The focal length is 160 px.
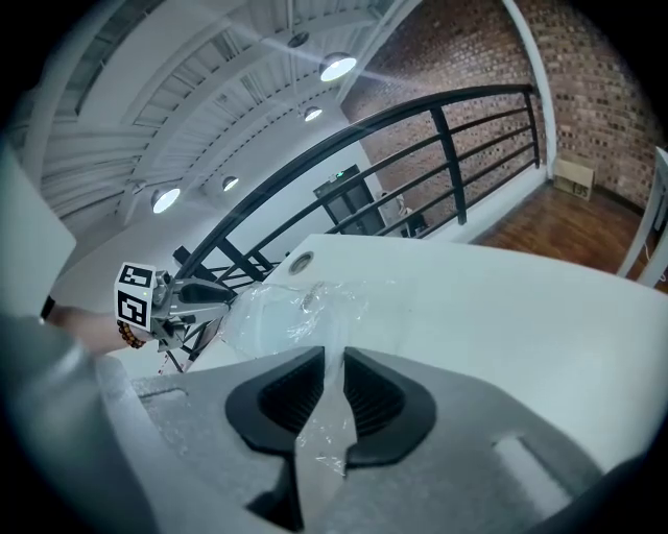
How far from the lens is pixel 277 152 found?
4226 mm

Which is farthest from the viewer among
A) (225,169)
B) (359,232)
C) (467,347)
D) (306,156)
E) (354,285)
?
(359,232)

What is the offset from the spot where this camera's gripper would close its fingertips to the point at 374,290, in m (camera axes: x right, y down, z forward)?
(0.051, -0.027, 0.067)

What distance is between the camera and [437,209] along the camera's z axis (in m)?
3.324

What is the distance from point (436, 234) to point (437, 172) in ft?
1.475

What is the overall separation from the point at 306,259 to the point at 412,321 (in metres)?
0.240

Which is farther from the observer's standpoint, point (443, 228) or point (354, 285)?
point (443, 228)

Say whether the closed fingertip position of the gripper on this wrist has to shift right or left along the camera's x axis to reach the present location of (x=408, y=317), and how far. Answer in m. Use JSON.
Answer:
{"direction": "right", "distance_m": 0.072}

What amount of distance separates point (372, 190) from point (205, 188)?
5922mm

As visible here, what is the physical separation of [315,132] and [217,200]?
3.937 metres

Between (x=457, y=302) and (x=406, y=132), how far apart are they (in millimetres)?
3999

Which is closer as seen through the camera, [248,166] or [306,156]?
[306,156]

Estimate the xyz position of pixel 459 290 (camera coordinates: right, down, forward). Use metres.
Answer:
(0.110, 0.021, 0.118)

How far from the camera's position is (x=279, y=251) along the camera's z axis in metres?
5.590

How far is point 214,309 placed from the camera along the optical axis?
221mm

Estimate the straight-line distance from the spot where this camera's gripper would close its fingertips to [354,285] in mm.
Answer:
99

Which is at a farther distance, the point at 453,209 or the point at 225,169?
the point at 225,169

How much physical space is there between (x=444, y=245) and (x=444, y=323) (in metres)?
0.097

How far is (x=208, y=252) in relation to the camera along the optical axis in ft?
2.500

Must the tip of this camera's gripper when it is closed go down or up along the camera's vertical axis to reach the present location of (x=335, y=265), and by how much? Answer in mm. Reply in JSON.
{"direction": "up", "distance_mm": 56}

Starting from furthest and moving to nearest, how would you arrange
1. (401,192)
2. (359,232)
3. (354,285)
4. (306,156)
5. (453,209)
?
(359,232), (453,209), (401,192), (306,156), (354,285)

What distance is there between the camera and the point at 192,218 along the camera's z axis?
13.404 ft

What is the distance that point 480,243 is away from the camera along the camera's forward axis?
0.884 m

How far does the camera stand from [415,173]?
3.267 meters

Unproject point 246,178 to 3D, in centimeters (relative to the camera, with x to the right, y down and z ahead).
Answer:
(-290.3, -290.5, 438.7)

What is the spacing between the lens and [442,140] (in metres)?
0.649

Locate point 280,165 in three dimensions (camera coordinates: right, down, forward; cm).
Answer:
(-179.5, -332.7, 446.9)
